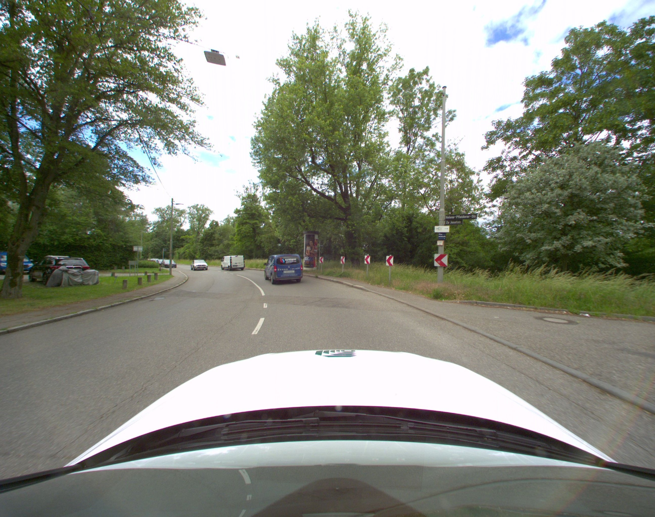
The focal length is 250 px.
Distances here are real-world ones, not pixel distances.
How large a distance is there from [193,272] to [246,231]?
15.8 metres

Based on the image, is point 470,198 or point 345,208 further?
point 470,198

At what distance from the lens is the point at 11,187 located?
1141 cm

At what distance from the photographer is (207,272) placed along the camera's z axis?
3078cm

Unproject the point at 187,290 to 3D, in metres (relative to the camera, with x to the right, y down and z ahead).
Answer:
(-8.38, 1.93, 14.15)

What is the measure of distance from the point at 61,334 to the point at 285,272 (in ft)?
31.8

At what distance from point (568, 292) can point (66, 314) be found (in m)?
15.4

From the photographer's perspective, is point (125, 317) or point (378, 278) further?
point (378, 278)

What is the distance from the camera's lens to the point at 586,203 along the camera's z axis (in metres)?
10.7

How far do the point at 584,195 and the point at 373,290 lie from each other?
9.57 metres

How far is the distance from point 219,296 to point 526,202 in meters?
14.9

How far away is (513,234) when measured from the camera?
45.8ft

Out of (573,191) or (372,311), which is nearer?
(372,311)

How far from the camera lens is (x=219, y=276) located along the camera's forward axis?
23.7 m

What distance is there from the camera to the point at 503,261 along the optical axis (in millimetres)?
19178

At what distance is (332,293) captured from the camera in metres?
10.4

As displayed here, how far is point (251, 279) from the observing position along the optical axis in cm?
1897

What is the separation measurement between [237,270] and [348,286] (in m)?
23.2

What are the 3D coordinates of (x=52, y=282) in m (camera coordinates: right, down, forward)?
(-15.29, 1.35, 13.39)

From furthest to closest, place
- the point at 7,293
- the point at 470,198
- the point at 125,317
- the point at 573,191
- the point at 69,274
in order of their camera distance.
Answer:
the point at 470,198
the point at 69,274
the point at 7,293
the point at 573,191
the point at 125,317

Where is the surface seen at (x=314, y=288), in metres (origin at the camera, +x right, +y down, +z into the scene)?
(-0.89, 1.59, 12.46)

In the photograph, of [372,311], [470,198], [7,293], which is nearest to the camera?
[372,311]

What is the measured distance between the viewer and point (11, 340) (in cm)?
535
